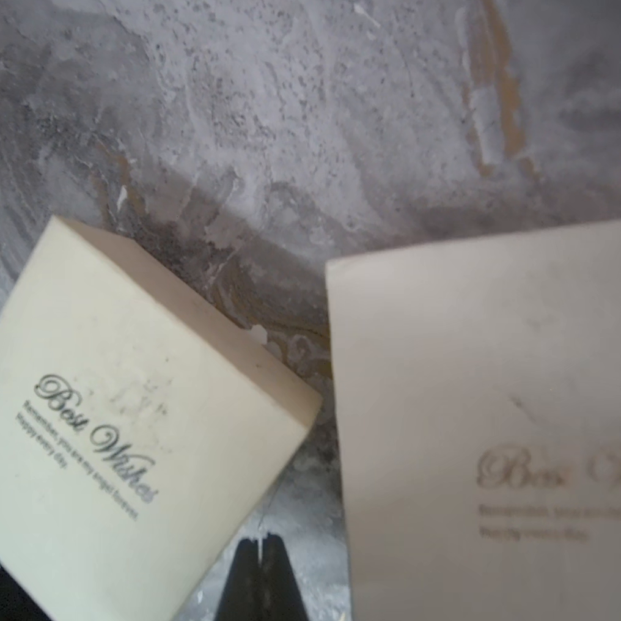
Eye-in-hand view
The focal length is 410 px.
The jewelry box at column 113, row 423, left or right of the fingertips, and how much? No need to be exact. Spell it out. Left by four centimetres
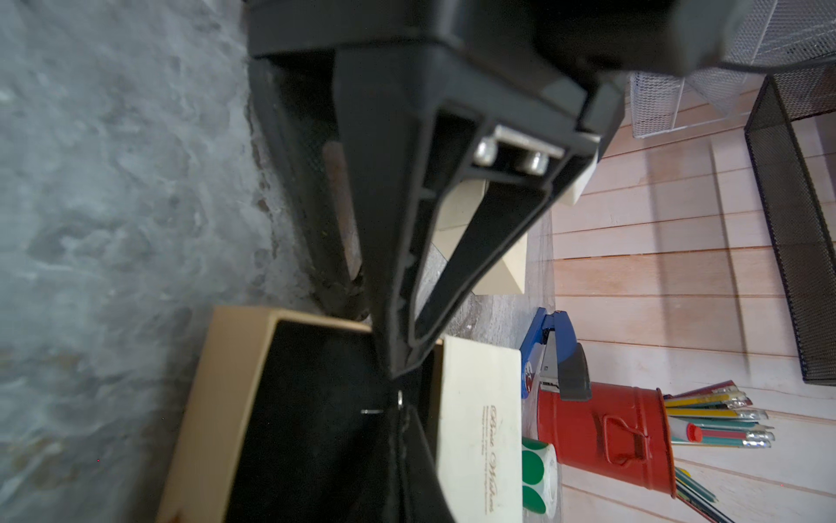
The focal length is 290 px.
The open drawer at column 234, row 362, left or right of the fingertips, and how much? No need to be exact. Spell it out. Left by four centimetres
